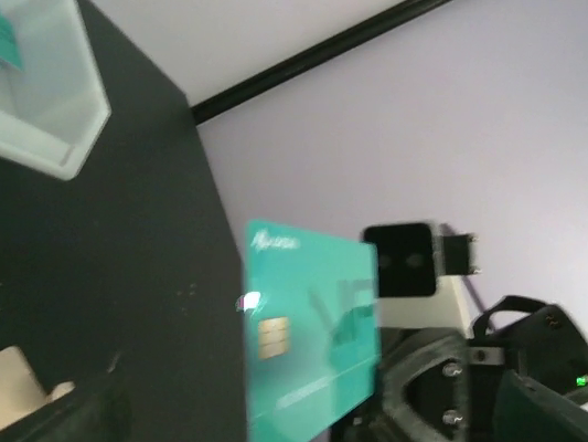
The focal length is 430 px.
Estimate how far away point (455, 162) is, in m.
0.789
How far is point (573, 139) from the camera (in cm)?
74.6
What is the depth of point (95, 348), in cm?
34.6
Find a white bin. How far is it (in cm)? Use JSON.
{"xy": [40, 115], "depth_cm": 36.2}
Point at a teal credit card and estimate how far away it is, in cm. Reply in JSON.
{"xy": [312, 341], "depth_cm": 11.3}
